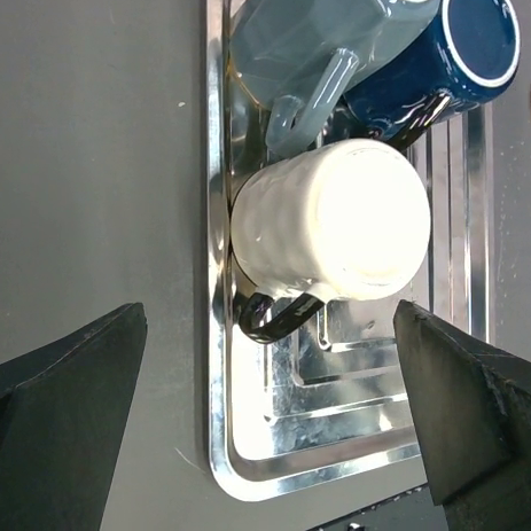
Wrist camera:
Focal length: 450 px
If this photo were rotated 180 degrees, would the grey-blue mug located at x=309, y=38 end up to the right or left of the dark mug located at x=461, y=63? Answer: right
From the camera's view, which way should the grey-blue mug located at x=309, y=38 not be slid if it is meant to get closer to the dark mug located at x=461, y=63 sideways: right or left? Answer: left
